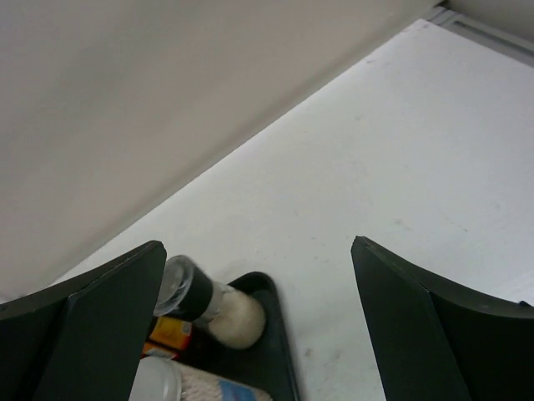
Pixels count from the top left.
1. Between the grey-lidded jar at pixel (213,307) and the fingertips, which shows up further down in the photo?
the grey-lidded jar at pixel (213,307)
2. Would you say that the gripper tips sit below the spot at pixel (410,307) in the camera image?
no
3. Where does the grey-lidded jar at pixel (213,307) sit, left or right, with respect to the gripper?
left
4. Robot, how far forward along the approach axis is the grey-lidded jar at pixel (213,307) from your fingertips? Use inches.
roughly 2 in
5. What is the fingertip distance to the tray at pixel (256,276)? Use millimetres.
roughly 269 mm
